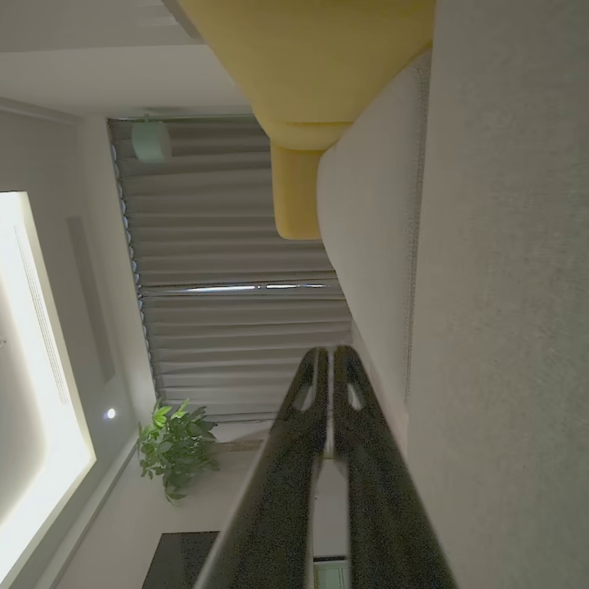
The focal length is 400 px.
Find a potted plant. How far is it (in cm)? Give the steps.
Location: (177, 438)
Opposite edges: (142, 473), (208, 420)
Size in pixels = √((208 − 142)² + (473 − 420)²) = 85 px
Real size ≈ 73.1 cm
Depth = focal length × real size / size in pixels = 400 × 73.1 / 85 = 344.0 cm
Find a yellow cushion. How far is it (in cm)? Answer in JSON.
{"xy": [312, 54], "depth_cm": 63.0}
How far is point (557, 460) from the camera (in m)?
0.176
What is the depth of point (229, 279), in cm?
377.6
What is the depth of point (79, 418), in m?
3.187
